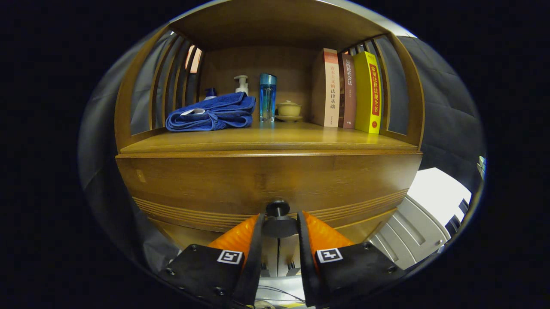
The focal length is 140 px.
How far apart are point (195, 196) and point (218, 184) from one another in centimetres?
4.3

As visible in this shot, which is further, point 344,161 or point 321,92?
point 321,92

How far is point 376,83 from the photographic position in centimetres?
24.4

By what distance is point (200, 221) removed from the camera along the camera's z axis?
165 mm

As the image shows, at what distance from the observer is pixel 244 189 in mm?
155

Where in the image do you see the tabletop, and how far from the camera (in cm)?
(275, 139), 16.9 cm

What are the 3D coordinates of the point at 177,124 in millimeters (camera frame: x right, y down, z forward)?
(-210, -86, 227)

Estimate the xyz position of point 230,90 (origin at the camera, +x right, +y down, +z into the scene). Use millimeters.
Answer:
(-174, -293, 433)

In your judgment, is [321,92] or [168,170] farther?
[321,92]

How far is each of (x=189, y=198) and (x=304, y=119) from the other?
0.48 metres

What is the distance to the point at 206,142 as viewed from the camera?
15.2 cm

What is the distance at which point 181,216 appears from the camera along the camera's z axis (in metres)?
0.16

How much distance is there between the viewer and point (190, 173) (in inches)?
5.64

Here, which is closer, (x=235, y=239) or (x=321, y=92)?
(x=235, y=239)

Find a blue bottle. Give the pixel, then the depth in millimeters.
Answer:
(267, 97), 410 millimeters

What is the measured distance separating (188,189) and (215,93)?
1.393 feet

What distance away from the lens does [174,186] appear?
147 millimetres

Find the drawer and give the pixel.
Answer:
[215, 184]

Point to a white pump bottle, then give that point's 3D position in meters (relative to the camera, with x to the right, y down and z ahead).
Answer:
(242, 84), at (-0.125, -0.296, 0.404)

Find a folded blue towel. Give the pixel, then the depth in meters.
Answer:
(211, 113), 0.223 meters

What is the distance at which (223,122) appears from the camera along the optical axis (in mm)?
243

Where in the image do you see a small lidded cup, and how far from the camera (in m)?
[288, 108], 0.408 m

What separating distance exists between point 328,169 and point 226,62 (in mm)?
557
